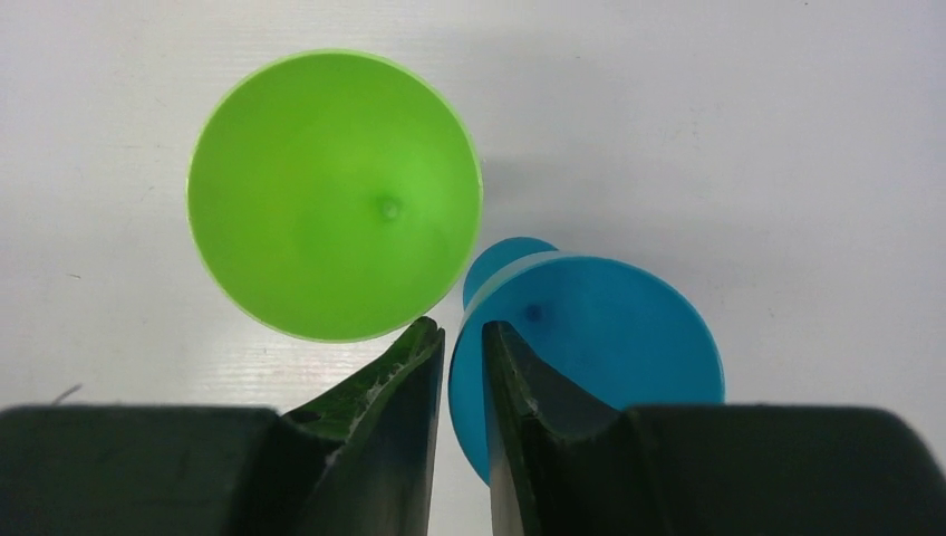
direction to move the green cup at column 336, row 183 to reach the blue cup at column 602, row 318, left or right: right
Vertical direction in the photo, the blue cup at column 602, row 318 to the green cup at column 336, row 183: up.
